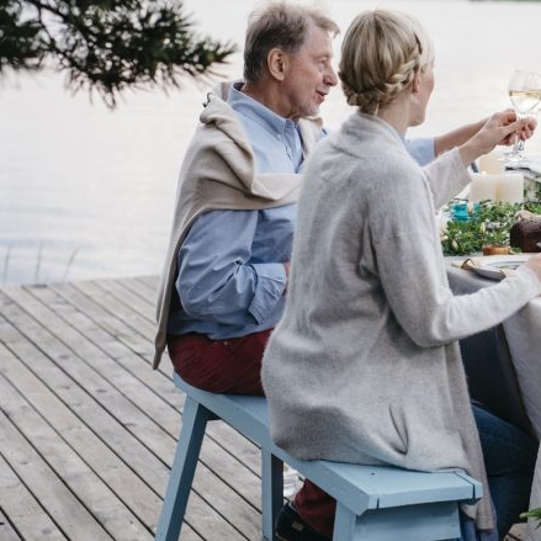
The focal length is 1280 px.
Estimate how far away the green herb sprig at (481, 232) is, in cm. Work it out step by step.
Opposite edges: (441, 236), (518, 216)
Physical size ~ 18.0 cm
Size in pixels = sqrt((518 - 441)**2 + (236 - 216)**2) = 80 px
Depth = focal length * physical size / size in pixels = 1280 * 18.0 / 80 = 288.0 cm
